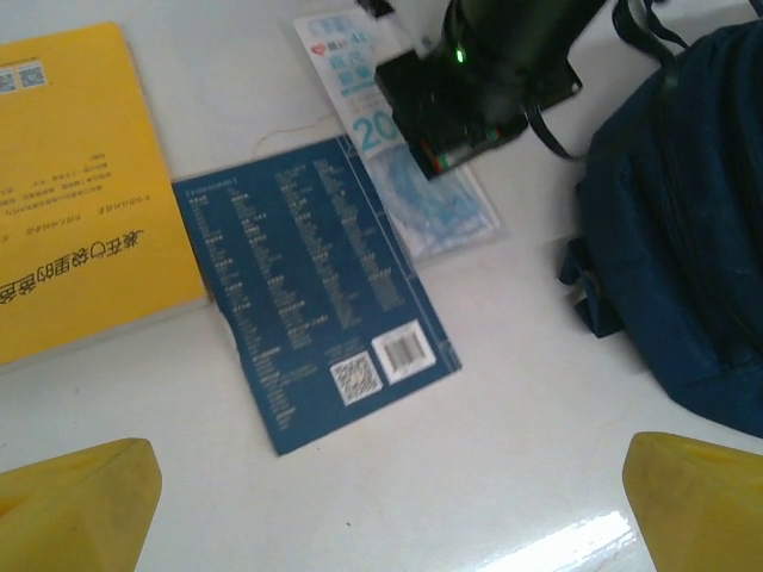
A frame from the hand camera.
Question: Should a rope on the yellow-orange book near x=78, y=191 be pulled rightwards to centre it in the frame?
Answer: yes

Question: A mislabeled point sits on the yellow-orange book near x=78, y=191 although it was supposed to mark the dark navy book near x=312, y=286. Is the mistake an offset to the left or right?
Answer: left

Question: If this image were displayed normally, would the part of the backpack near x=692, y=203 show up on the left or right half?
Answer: right

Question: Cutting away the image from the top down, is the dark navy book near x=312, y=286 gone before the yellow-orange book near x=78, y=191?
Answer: no

